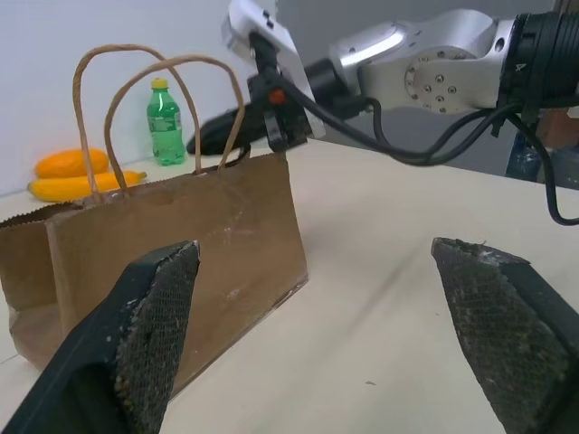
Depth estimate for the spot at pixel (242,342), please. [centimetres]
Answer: About 27.6 cm
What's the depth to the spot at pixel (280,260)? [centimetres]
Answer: About 31.6 cm
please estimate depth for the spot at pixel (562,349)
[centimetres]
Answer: About 5.8 cm
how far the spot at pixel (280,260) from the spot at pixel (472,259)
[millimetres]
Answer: About 241 mm
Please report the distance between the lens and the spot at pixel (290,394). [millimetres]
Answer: About 234 mm
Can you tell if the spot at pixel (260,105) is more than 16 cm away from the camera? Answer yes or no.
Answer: Yes
